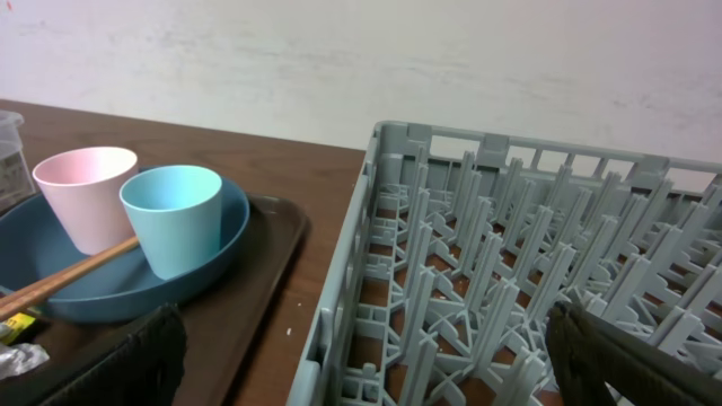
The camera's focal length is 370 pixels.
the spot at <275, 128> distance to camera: 24.8 inches
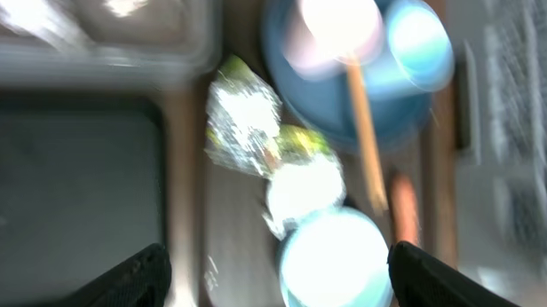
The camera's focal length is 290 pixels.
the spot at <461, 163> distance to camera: 15.1 inches
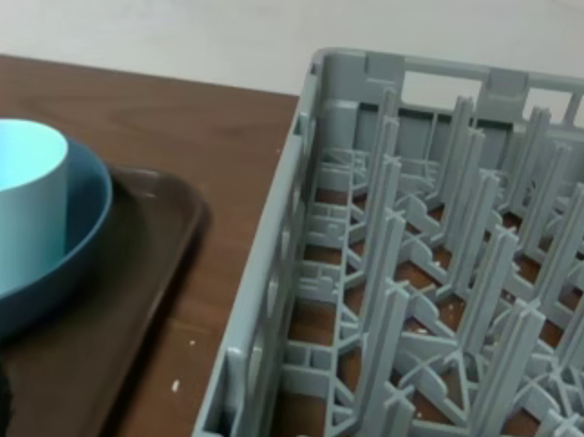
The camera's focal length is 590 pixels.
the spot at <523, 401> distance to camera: 11.5 inches
